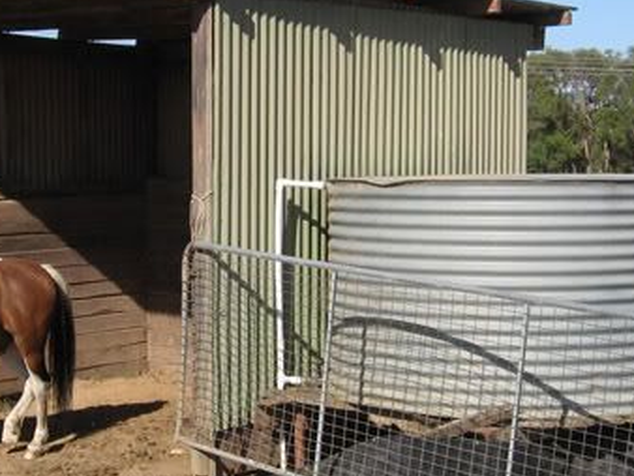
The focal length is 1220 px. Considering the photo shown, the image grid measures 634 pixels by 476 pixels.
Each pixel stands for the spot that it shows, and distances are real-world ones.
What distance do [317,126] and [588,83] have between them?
51965 millimetres

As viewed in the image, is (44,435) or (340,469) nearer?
(340,469)

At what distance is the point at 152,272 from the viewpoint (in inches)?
457

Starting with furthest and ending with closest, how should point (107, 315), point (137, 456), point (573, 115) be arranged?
point (573, 115)
point (107, 315)
point (137, 456)

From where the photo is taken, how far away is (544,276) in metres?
6.89

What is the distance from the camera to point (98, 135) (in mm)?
11403

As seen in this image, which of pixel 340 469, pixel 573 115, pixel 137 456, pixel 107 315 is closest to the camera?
pixel 340 469

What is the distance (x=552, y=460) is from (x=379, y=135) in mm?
2922

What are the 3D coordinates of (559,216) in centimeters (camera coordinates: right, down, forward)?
(131, -12, 690)

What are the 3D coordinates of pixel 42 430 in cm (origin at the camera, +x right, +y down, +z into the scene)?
(-191, 135, 840)

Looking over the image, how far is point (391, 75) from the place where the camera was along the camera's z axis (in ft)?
29.0

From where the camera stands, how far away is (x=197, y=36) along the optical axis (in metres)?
7.31

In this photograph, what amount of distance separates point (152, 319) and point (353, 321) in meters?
4.72

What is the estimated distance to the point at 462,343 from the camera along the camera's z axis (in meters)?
6.84

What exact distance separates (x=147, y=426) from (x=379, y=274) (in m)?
3.84

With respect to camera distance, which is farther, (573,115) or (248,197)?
(573,115)

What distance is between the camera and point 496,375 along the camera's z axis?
6.79 meters

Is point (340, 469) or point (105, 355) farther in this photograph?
point (105, 355)

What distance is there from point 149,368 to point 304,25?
4764 millimetres

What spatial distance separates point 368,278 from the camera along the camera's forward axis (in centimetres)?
669

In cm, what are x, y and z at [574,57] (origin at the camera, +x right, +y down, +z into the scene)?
(1229, -875, 6097)

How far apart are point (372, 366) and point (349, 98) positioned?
212 cm

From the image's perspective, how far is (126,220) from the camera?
1149 centimetres
